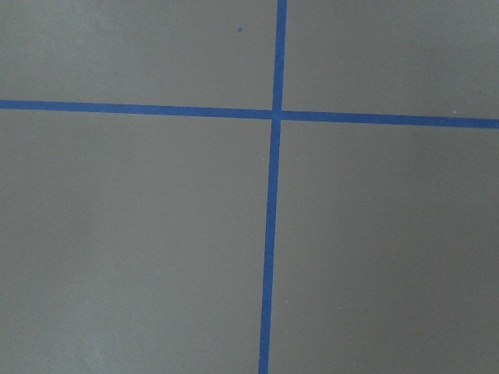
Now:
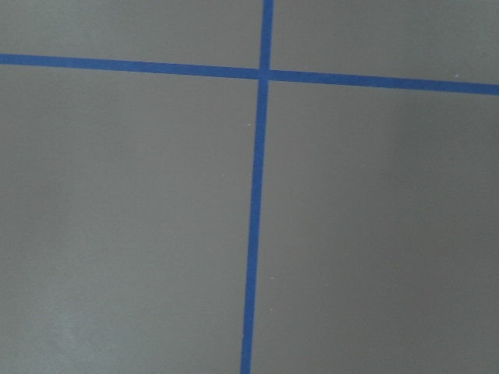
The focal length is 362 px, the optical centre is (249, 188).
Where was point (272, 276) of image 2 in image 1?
[287, 300]
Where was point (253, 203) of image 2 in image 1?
[268, 231]
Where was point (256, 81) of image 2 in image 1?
[270, 120]
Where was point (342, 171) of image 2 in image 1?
[351, 201]
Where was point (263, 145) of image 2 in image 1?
[277, 177]
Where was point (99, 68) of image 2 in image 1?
[130, 112]
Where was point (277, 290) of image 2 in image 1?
[291, 313]
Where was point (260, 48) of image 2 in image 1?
[272, 91]
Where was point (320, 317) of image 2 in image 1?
[334, 340]
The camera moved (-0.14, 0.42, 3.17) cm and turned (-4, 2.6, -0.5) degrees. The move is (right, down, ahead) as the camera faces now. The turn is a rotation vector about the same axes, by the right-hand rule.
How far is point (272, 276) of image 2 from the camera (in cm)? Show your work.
In image 1: (287, 300)
Lens distortion: small
With the camera's turn undone = (287, 300) rotated by (4, -2.6, 0.5) degrees = (269, 273)
Parallax in x = 269 − 272 = -3 px, too small to triangulate
Depth ≈ 35.8 cm
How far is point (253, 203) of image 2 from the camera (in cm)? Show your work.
In image 1: (268, 231)
Lens distortion: small
With the camera's turn undone = (268, 231) rotated by (4, -2.6, 0.5) degrees = (251, 206)
Parallax in y = 206 − 203 = 3 px, too small to triangulate
Depth ≈ 35.4 cm
